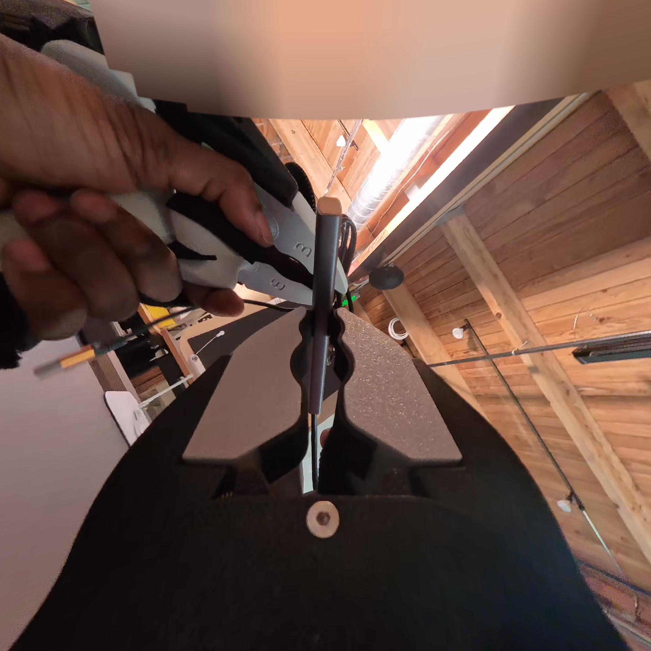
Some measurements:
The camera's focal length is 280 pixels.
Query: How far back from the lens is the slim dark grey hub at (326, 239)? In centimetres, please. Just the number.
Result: 10.8
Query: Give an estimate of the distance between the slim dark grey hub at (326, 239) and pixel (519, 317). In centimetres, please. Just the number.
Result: 303.5
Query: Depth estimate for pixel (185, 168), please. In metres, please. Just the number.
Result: 0.100
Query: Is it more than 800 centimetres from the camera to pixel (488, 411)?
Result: Nope
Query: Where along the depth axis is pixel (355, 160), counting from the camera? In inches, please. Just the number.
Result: 135.7
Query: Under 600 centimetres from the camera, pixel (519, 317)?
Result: Yep
